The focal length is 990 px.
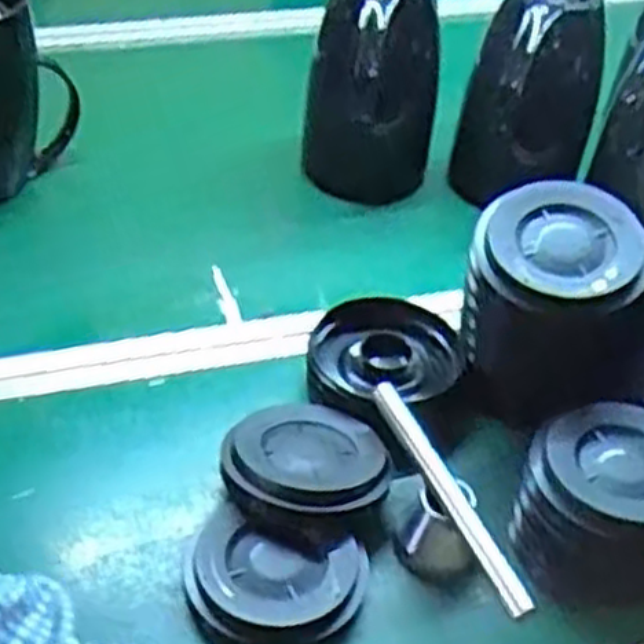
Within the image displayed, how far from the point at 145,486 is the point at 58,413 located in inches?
4.07

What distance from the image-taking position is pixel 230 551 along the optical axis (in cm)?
65.5

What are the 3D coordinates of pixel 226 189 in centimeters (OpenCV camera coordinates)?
(-10.4, -14.0, 110.4)

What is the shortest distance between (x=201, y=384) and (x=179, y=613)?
0.681ft

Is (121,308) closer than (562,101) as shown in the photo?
Yes

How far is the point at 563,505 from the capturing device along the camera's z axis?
66.6 cm

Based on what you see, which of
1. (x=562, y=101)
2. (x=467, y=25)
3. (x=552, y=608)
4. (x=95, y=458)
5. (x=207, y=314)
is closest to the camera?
(x=552, y=608)

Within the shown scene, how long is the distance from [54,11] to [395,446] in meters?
0.865

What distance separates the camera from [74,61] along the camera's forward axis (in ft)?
3.771

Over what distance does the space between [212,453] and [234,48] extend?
591mm

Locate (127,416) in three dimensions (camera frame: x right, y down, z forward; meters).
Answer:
(-0.152, 0.074, 0.767)

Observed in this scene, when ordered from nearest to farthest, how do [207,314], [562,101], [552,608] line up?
[552,608], [207,314], [562,101]

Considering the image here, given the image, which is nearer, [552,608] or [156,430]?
[552,608]

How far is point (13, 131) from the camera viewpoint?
1.002 m

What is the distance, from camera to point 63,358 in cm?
80.0

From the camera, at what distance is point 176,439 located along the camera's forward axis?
2.443 ft

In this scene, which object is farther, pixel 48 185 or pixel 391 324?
pixel 48 185

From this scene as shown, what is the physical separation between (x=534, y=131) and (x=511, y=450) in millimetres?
359

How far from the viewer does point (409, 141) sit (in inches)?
42.77

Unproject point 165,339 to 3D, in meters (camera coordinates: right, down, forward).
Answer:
(-0.131, 0.016, 0.831)

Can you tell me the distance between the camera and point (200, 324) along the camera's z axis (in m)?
0.842

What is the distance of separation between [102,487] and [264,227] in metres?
0.430

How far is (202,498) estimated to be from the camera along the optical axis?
70.4cm
